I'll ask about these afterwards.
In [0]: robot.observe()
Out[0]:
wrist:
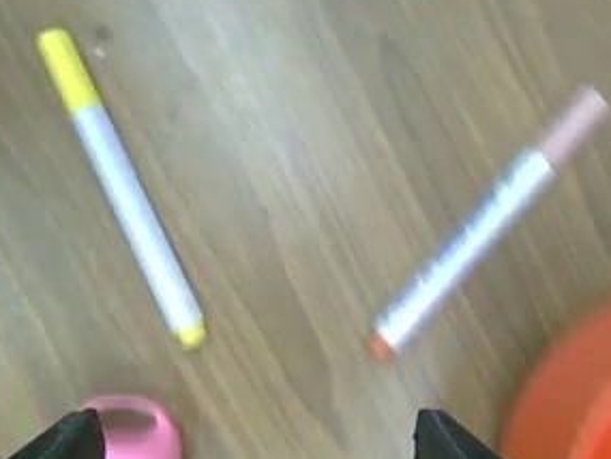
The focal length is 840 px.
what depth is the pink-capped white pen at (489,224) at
30.5 centimetres
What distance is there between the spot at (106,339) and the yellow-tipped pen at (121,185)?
5.7 centimetres
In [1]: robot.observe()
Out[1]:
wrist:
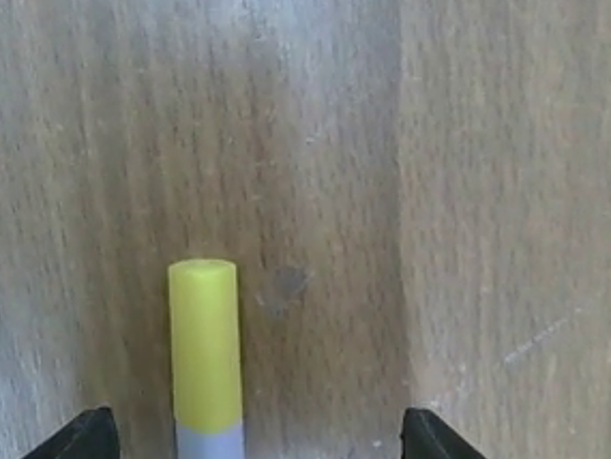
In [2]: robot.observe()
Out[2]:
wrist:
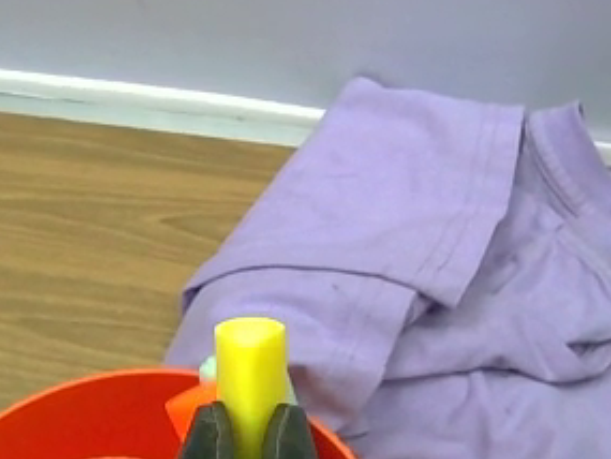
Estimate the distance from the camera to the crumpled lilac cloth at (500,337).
32.8 centimetres
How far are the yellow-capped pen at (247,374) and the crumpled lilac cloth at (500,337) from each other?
21.3 centimetres
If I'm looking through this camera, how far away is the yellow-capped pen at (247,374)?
13.3 centimetres
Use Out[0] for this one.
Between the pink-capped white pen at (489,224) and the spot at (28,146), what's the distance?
17.1 centimetres
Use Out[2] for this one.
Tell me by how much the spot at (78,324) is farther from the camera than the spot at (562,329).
5.3 centimetres
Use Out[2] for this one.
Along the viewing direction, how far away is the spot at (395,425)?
31.7 centimetres
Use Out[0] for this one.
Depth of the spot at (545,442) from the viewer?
23.9 centimetres
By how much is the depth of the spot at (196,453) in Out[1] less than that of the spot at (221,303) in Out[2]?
17.3 centimetres
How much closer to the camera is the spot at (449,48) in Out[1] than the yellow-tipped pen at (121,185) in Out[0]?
14.9 centimetres
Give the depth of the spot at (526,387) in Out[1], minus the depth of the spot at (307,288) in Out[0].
-14.2 centimetres
